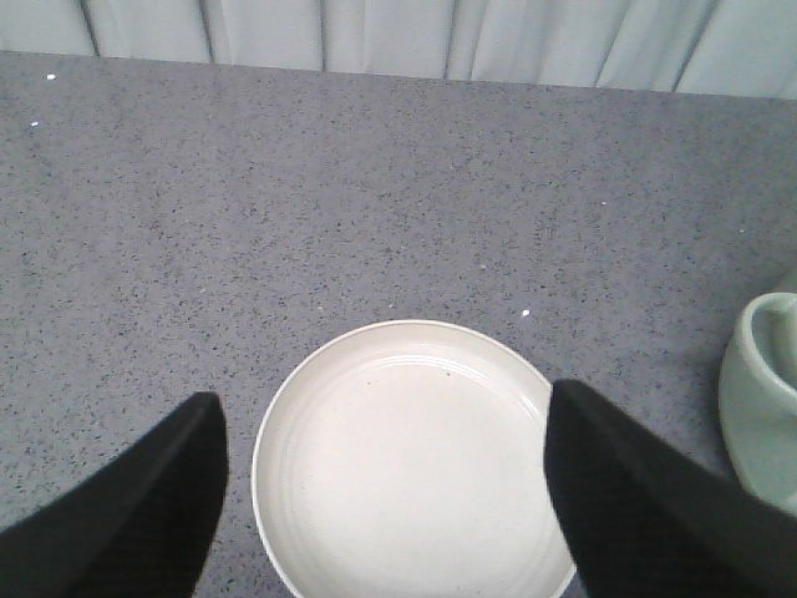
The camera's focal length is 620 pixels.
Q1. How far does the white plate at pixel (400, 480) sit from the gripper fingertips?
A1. 26.9 cm

